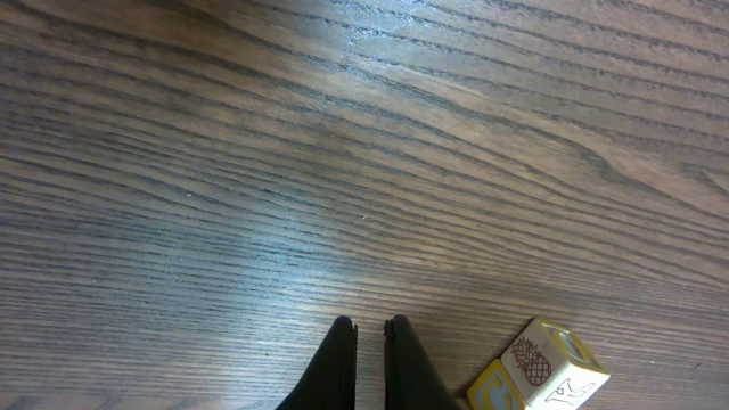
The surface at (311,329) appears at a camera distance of 163 mm.
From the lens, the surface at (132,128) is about 110 mm away.
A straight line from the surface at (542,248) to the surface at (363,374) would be 105 mm long.
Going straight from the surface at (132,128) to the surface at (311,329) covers 105 mm.
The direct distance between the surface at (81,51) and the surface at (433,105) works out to 103 mm.
